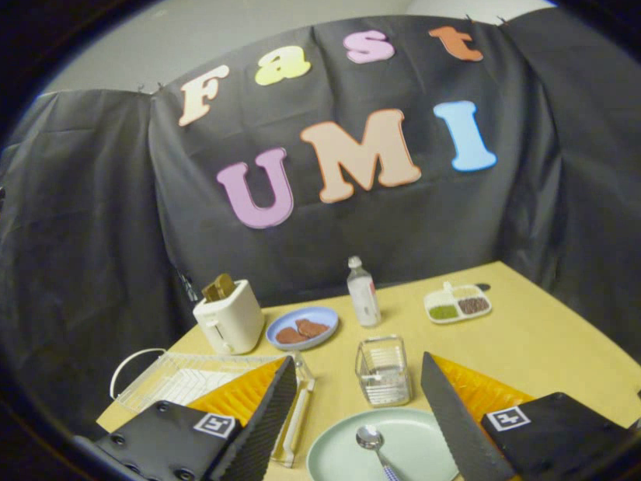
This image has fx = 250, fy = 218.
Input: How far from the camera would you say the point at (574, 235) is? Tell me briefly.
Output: Looks like 596 millimetres.
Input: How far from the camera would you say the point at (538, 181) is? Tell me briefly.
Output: Looks like 652 millimetres.
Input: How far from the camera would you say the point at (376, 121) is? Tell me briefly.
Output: Looks like 799 millimetres.
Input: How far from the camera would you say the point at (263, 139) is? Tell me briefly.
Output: Looks like 899 millimetres.
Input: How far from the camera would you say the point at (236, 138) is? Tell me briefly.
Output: Looks like 920 millimetres.
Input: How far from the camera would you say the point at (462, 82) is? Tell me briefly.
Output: Looks like 680 millimetres.
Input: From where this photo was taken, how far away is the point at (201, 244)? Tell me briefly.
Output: Close to 1035 millimetres.
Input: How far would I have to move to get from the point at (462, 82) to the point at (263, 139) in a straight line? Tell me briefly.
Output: Just about 813 millimetres.
